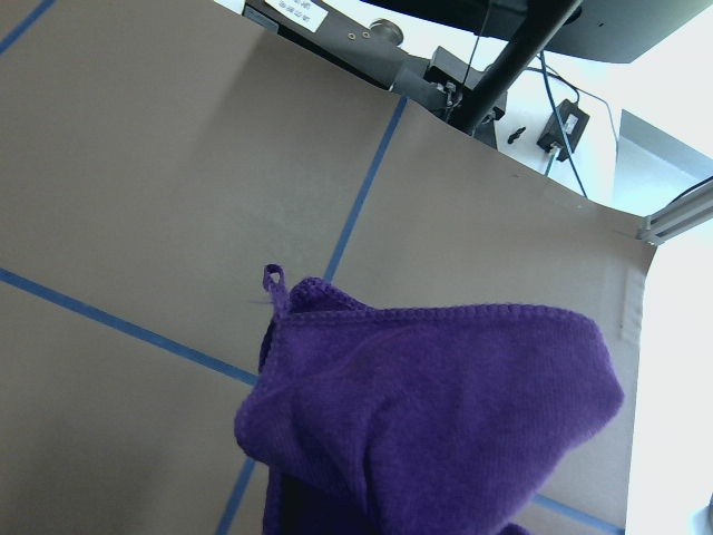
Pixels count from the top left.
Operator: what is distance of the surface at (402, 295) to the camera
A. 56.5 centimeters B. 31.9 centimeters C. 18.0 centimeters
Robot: A
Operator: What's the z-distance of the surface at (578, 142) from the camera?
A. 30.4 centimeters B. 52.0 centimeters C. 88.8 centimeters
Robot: C
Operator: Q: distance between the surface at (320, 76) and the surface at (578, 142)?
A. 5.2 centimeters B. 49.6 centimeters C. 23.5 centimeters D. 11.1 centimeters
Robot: B
